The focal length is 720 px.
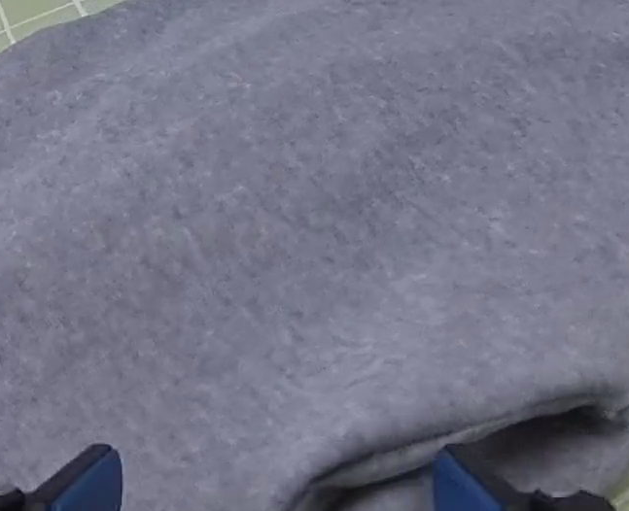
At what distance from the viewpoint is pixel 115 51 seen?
30.3 cm

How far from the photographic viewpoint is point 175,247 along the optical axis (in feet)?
0.714

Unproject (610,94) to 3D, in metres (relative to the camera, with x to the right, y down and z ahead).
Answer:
(0.118, -0.064, 0.267)

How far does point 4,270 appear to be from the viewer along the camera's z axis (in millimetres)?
216

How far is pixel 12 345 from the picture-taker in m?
0.200

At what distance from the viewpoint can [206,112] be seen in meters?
0.254

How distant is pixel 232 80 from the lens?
268 millimetres

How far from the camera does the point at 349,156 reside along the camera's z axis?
23.6 cm

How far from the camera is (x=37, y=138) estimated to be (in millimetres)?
269

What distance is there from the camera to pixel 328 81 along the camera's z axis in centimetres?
26.1

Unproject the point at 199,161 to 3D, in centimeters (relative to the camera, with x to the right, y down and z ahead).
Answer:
(-3.8, -3.1, 23.8)
